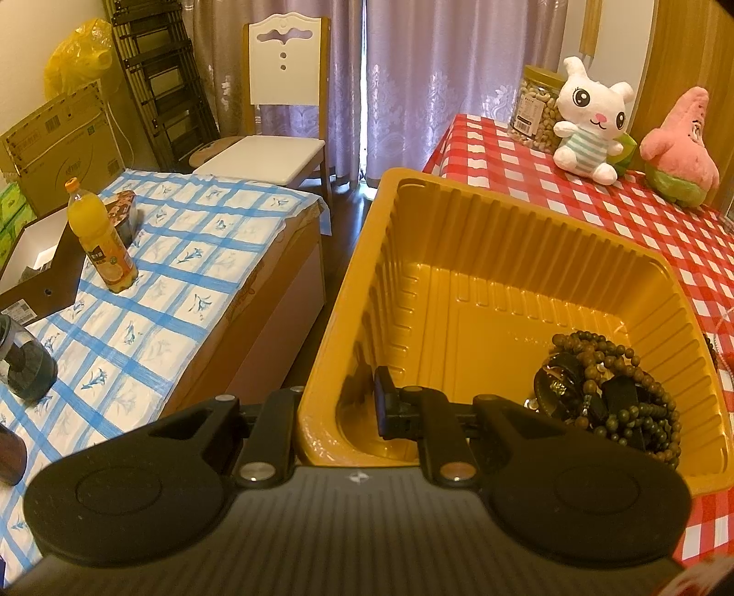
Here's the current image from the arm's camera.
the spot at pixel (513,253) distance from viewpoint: 24.3 centimeters.
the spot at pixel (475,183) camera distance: 38.1 centimeters.
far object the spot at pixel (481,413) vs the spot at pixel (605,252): The spot at pixel (605,252).
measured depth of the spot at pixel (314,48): 103.8 centimeters.
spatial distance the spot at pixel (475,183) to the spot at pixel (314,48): 105.9 centimeters.
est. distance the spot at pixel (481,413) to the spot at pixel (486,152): 46.7 centimeters.
